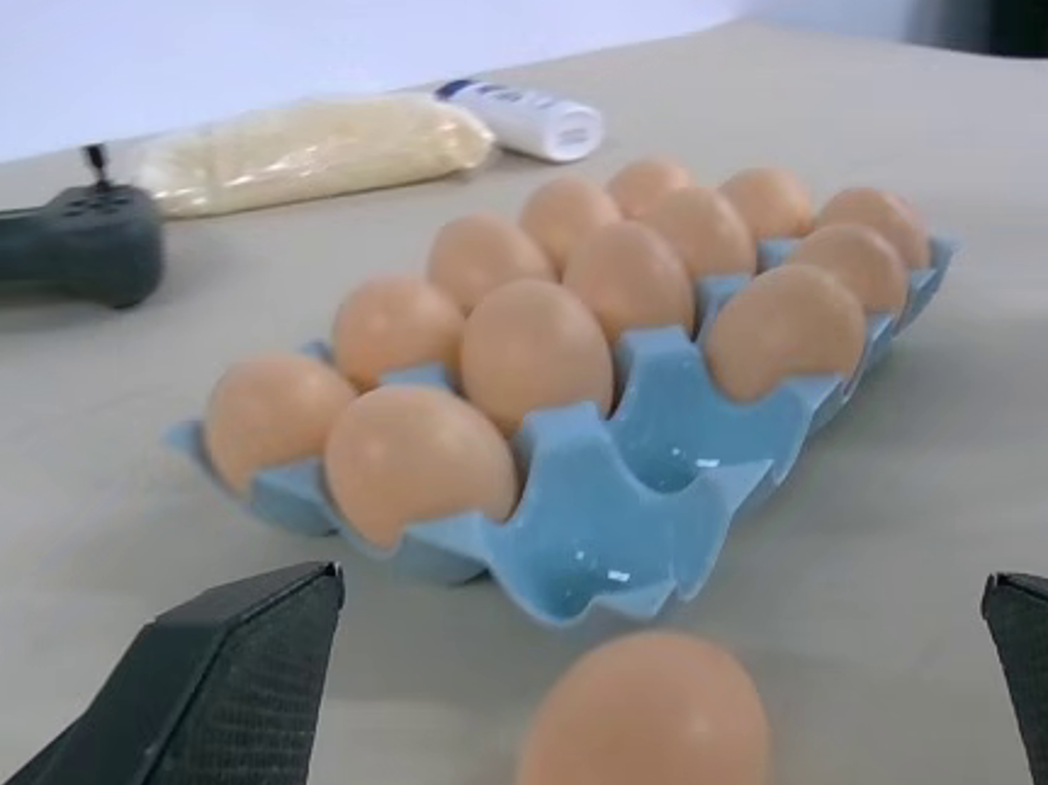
- the egg at (798, 324), width
(Unit: metres) Format: JSON
- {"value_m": 0.043}
- How far away does the egg at (798, 324) sit from the point where this was shot? (Unit: metres) Format: JSON
- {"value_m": 0.246}
